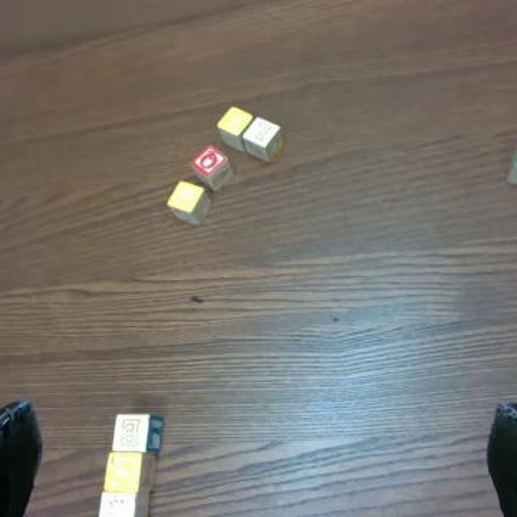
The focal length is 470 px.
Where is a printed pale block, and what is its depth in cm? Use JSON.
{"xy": [140, 428], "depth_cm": 39.0}
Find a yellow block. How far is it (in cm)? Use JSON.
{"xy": [129, 466], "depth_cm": 38.0}
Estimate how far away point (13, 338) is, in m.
0.484
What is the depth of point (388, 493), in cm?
36.2
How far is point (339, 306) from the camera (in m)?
0.427
